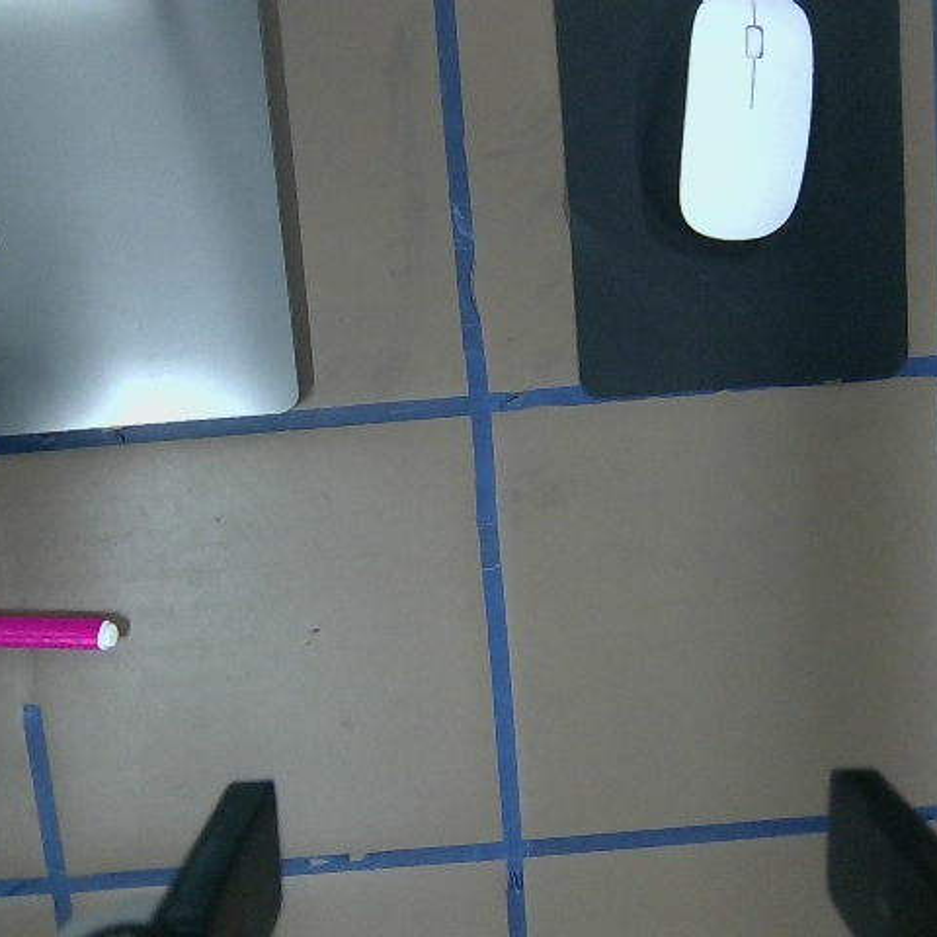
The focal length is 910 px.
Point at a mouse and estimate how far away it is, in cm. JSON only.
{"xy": [752, 47], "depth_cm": 41.5}
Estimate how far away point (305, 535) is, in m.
0.464
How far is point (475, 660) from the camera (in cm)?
47.5
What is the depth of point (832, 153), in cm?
44.1
